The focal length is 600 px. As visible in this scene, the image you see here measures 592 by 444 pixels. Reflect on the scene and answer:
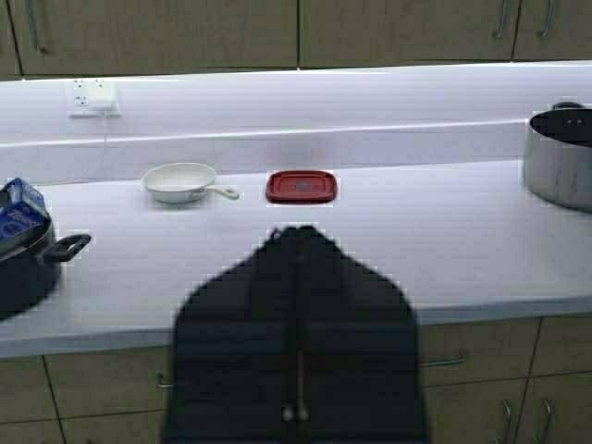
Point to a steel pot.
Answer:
(560, 157)

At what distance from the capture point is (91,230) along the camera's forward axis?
3.497 feet

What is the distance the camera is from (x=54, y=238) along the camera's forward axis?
0.868 metres
